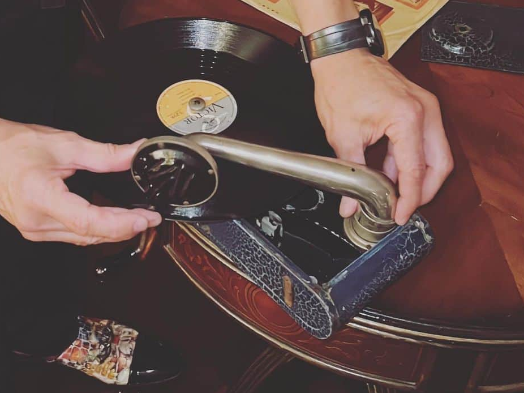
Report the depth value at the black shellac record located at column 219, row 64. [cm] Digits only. 114.7
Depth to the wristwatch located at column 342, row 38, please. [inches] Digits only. 41.9
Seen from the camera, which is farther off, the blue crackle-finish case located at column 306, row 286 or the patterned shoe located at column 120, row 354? patterned shoe
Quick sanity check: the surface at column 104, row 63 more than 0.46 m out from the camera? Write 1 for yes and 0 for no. 1
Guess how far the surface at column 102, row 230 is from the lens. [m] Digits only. 0.936
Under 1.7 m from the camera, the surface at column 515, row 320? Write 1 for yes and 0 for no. 1
